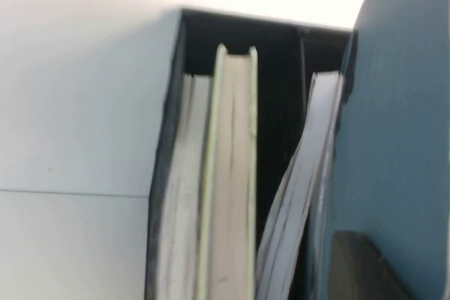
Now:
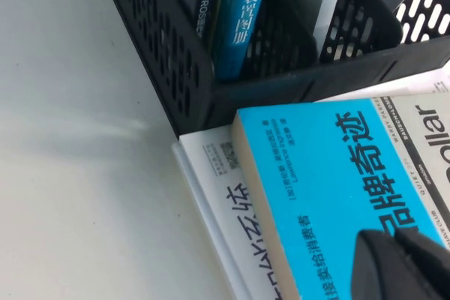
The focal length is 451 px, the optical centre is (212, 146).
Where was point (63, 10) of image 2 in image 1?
[110, 256]
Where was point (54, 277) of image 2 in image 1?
out of view
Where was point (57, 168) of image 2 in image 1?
out of view
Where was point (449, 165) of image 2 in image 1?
out of view
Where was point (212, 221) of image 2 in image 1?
out of view
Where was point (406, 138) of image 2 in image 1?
out of view
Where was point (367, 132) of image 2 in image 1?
out of view
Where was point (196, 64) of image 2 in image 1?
out of view
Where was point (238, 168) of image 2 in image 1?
out of view
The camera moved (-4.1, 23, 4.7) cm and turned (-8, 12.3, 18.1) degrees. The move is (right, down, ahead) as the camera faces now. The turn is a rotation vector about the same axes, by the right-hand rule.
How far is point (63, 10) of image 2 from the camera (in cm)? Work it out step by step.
In image 1: (110, 256)
Lens distortion: small
Without the rotation = (110, 256) rotated by (8, -12.3, -18.1) degrees = (40, 239)
Disparity in y = 239 - 10 = 229 px
Pixels from centre = 239 - 146 = 93 px
Depth = (focal length · move down - pixels from centre · move ahead) / disparity = (451 · 23 - 93 · 4.7) / 229 = (10373 - 437.1) / 229 = 9935.9 / 229 = 43.4 cm
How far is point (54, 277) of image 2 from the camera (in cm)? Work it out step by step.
In image 1: out of view, so can't triangulate
Depth ≈ 29.9 cm
